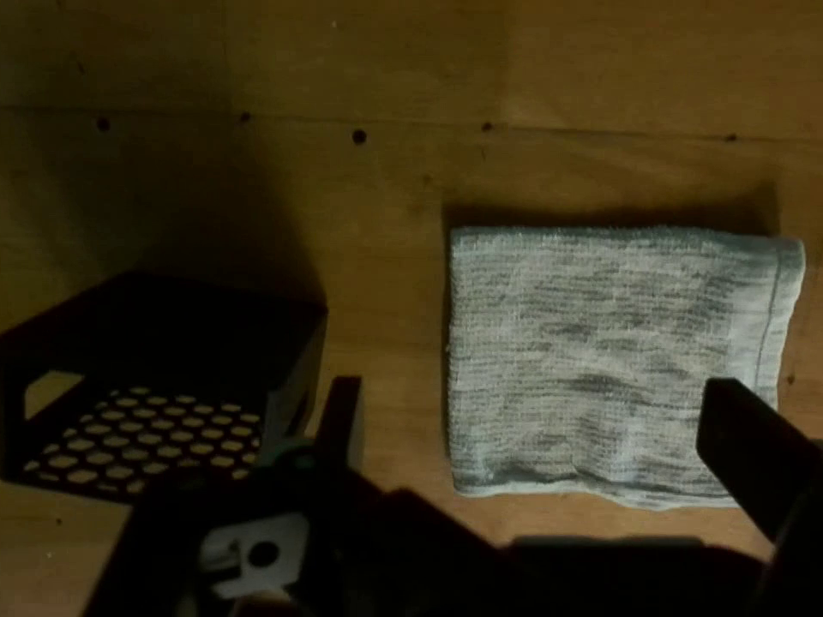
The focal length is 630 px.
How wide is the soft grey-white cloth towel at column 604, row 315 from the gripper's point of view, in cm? 21.1 cm
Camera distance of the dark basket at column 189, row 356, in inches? 12.2 in
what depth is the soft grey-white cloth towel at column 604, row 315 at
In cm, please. 40.2 cm
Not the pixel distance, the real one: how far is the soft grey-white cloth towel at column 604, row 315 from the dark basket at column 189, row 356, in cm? 25.0 cm
